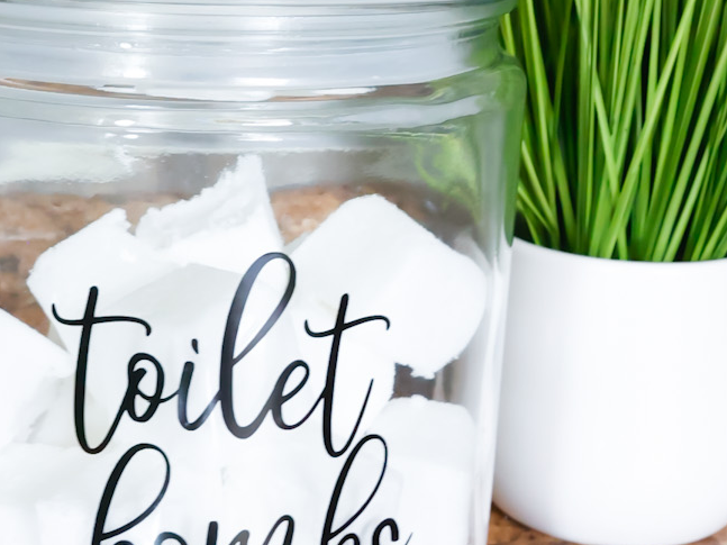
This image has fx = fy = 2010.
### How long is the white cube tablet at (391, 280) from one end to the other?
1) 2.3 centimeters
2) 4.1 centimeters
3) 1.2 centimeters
2

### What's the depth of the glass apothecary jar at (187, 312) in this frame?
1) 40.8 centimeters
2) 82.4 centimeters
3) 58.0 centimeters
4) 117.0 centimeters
1

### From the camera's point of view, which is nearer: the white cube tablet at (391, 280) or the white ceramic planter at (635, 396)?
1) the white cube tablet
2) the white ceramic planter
1

